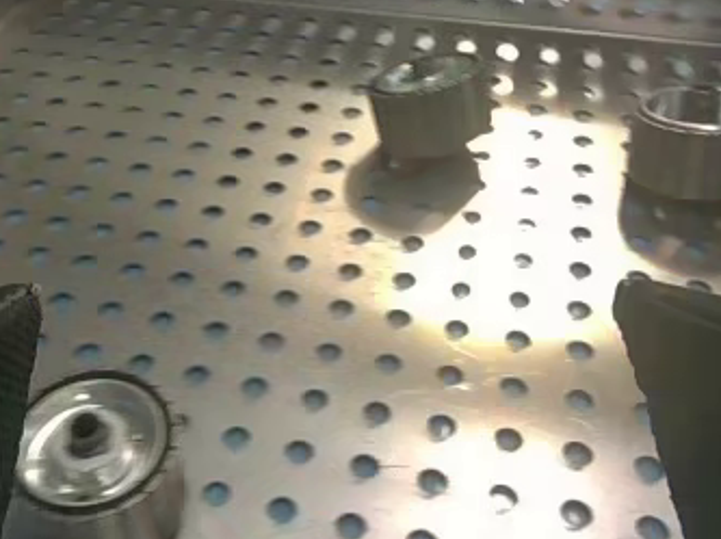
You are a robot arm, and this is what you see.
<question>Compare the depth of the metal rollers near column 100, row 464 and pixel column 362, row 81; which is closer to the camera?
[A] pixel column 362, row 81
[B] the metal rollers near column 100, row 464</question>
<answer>B</answer>
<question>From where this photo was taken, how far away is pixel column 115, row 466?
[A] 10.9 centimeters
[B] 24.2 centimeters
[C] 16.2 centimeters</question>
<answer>C</answer>
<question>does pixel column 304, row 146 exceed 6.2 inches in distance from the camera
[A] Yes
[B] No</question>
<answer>A</answer>
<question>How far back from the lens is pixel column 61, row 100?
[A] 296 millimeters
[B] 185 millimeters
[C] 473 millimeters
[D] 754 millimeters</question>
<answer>A</answer>
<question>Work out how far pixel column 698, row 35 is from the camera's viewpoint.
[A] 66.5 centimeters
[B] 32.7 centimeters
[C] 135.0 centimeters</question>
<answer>B</answer>
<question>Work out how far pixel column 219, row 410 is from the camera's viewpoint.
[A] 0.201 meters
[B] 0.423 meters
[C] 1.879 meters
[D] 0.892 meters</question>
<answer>A</answer>
